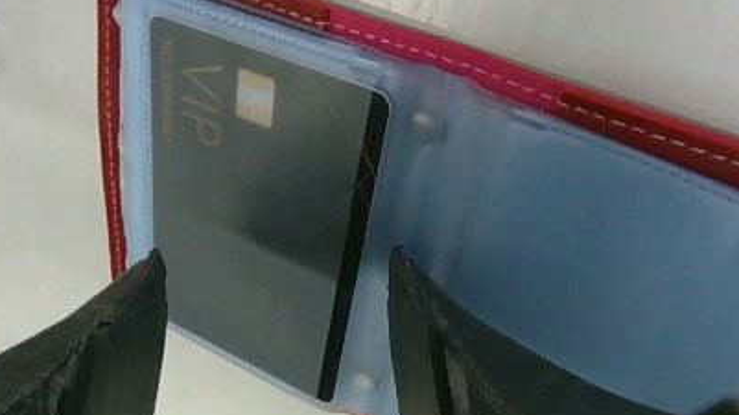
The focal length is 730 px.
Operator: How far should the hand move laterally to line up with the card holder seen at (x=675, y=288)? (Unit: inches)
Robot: right by 3 inches
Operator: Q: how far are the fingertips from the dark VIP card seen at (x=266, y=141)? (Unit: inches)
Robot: ~1 inch
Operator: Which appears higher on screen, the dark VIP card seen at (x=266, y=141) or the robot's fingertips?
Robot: the dark VIP card seen at (x=266, y=141)
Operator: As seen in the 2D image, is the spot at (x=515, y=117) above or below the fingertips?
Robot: above
